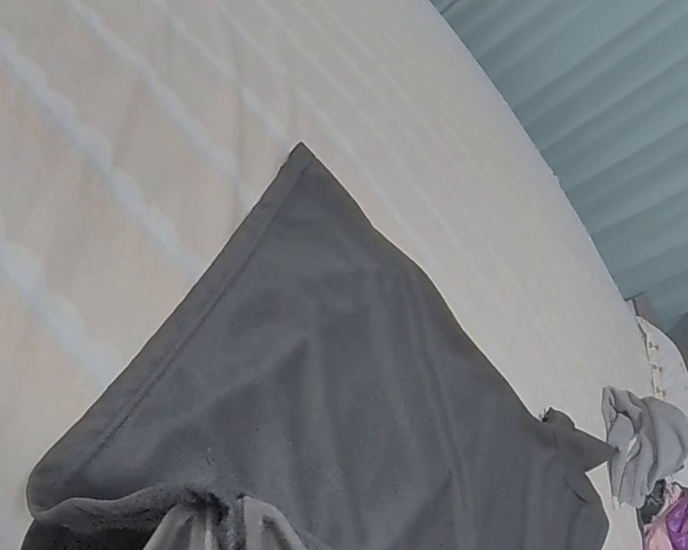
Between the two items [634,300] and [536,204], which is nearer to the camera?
[536,204]

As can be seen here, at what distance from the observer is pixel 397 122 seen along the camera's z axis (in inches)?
21.71

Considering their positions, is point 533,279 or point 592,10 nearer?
point 533,279

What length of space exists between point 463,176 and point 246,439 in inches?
20.90

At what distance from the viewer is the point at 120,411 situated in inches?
6.96

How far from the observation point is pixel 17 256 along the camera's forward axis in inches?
6.58

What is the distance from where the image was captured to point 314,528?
0.732 ft

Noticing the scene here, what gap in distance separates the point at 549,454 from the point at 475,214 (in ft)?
1.003

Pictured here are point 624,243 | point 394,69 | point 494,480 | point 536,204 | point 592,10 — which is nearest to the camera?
point 494,480

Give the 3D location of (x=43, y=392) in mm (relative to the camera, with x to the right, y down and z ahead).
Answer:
(-119, 49, 158)

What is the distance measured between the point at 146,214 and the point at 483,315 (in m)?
0.382

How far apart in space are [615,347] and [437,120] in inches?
28.97

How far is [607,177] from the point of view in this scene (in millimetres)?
1628

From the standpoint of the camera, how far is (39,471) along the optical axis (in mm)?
145

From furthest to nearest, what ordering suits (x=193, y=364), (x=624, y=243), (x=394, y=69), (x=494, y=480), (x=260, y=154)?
(x=624, y=243), (x=394, y=69), (x=494, y=480), (x=260, y=154), (x=193, y=364)

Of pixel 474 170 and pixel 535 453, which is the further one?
pixel 474 170

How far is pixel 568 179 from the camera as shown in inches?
66.04

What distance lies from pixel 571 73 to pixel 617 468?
129.7cm

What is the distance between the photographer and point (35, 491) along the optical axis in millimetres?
140

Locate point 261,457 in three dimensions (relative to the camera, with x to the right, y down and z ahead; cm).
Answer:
(-3.8, 9.0, 21.7)

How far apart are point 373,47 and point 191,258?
50.8cm

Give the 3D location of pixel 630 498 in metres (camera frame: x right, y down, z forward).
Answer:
(0.457, 0.335, 0.649)

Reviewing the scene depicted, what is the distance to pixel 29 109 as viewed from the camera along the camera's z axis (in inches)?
7.68
